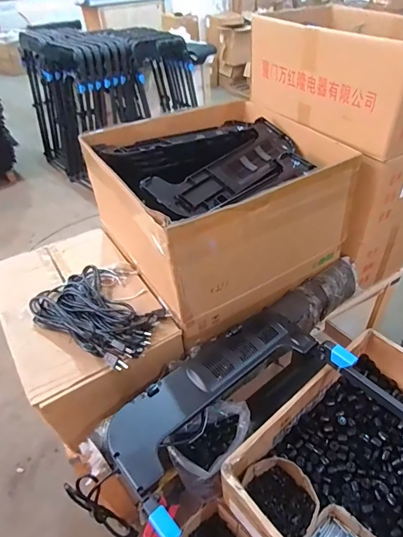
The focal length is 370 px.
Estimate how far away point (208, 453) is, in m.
0.772
